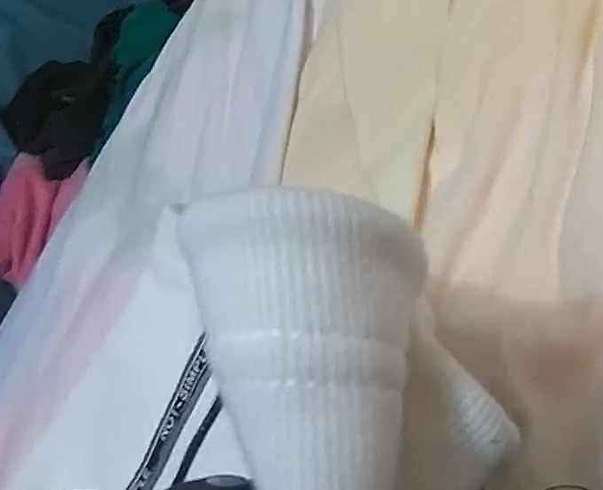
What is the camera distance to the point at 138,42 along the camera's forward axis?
3.282 feet

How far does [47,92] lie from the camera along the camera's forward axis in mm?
1216

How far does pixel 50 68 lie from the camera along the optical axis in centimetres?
127.9

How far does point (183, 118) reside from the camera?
0.357 metres

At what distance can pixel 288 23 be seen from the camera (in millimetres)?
316

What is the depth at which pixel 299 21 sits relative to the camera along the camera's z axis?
310mm
